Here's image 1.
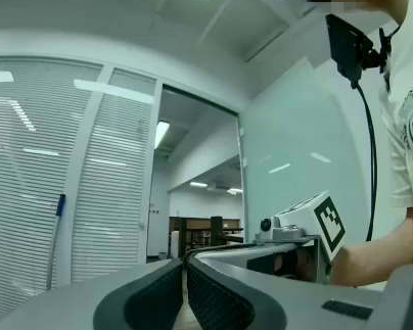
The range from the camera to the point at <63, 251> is 582 millimetres.
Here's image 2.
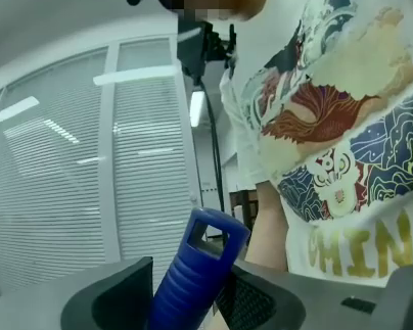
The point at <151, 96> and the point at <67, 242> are 1024 millimetres apart.
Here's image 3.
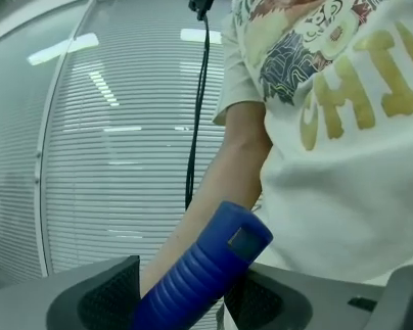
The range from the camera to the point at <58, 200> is 452 millimetres.
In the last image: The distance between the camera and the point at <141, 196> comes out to 532 millimetres.
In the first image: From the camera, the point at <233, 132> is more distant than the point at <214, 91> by 906 millimetres.
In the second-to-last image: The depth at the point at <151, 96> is 899 millimetres.
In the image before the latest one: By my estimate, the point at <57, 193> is 647 millimetres from the camera.
